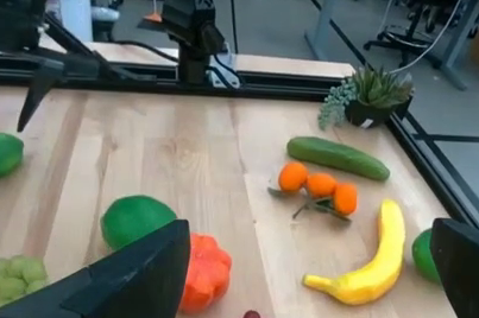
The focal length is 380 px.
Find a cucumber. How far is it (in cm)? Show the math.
Pixel: (309, 148)
Edges: (288, 143), (387, 169)
Size in the image = sqrt((387 - 288)^2 + (169 - 143)^2) = 102 px
Real size: about 15.8 cm
Distance from the camera = focal length * real size / size in the image = 380 * 15.8 / 102 = 58.9 cm
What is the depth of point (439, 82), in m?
3.06
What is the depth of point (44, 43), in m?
0.72
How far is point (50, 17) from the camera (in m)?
0.56
